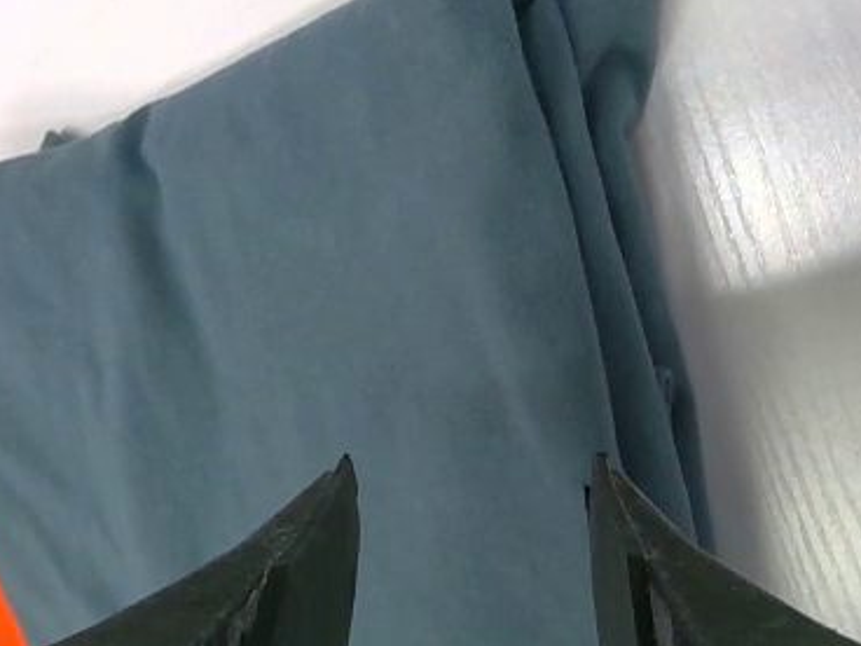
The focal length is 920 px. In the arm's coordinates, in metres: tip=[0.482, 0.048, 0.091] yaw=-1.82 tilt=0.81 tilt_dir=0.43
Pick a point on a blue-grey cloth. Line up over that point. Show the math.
Blue-grey cloth: pixel (366, 246)
Spot straight below the gripper: (579, 428)
Gap right in the picture ≈ -0.055 m
Gap up in the picture ≈ 0.031 m
Picture right, in the arm's axes = (cos(yaw), sin(yaw)) = (cos(-1.82), sin(-1.82)) = (-0.247, -0.969)
Picture up, in the arm's axes = (-sin(yaw), cos(yaw)) = (0.969, -0.247)
Move = gap right * picture right + gap up * picture up = -0.055 * (-0.247, -0.969) + 0.031 * (0.969, -0.247) = (0.044, 0.046) m
Target = tip + move = (0.482, 0.048) + (0.044, 0.046) = (0.526, 0.094) m
Length of the move = sqrt(0.044^2 + 0.046^2) = 0.064 m
Lined up before the move (within 0.02 m)? 0.064 >= 0.02, so no
